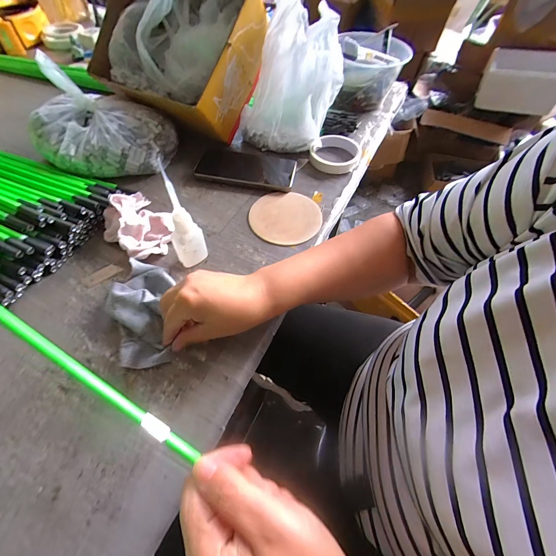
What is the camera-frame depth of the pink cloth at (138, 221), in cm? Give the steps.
Opposite edges: (104, 225), (173, 225)
Actual span across the view ≈ 9.4 cm
Span in pixels = 173 − 104 = 69 px
Focal length ≈ 290 px
Distance = focal length × actual span ÷ span in pixels = 290 × 9.4 ÷ 69 = 39.5 cm
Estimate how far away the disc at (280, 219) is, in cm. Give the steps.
Opposite edges: (247, 219), (322, 219)
Actual span across the view ≈ 11.4 cm
Span in pixels = 322 − 247 = 75 px
Distance = focal length × actual span ÷ span in pixels = 290 × 11.4 ÷ 75 = 44.1 cm
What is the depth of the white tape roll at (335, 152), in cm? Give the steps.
Opposite edges: (309, 154), (361, 154)
Actual span across the view ≈ 9.2 cm
Span in pixels = 361 − 309 = 52 px
Distance = focal length × actual span ÷ span in pixels = 290 × 9.2 ÷ 52 = 51.3 cm
